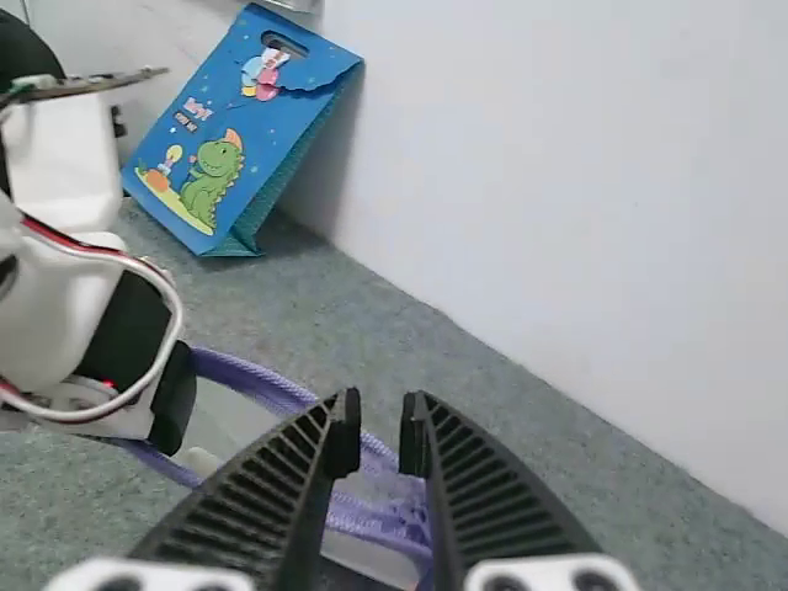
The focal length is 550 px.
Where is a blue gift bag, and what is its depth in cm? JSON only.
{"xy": [217, 159], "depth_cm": 61.3}
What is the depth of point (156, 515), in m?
0.332
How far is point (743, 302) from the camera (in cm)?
42.6
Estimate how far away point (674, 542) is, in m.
0.404
